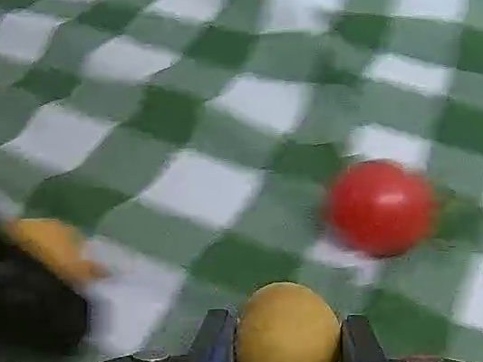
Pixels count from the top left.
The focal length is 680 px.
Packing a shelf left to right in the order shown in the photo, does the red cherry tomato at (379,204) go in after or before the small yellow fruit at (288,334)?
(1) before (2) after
2
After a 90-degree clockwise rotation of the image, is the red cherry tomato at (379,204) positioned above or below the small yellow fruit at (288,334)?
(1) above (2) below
2
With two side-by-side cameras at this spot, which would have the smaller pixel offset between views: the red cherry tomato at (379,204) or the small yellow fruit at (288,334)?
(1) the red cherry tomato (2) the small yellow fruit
1
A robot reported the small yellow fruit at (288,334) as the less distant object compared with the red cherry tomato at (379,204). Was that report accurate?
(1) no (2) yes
2
